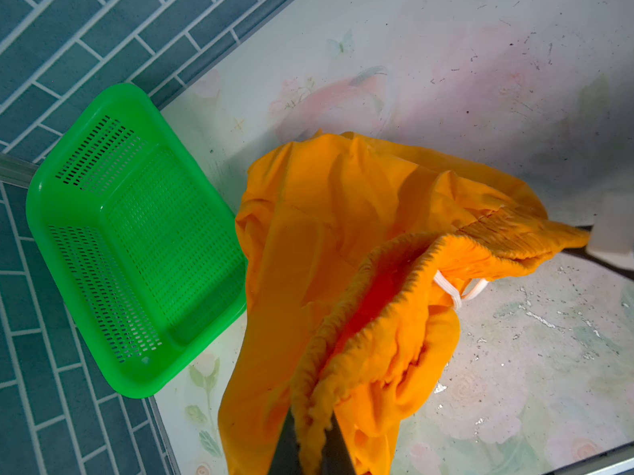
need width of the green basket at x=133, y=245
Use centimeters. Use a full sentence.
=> Side to side, the width of the green basket at x=133, y=245 is about 26.4 cm.
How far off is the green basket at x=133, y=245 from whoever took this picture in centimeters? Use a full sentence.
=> The green basket at x=133, y=245 lies at roughly 47.9 cm from the camera.
